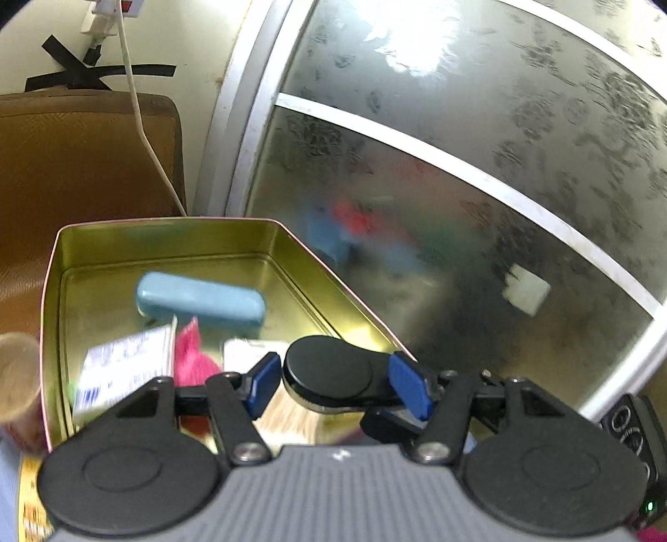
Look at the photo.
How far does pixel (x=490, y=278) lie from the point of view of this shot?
385 millimeters

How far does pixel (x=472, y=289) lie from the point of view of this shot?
403 millimeters

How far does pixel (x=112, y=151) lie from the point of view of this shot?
282 millimeters

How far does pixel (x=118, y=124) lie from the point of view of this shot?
273 millimeters

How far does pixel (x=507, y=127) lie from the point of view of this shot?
310 millimeters

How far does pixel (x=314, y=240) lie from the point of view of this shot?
500 millimeters

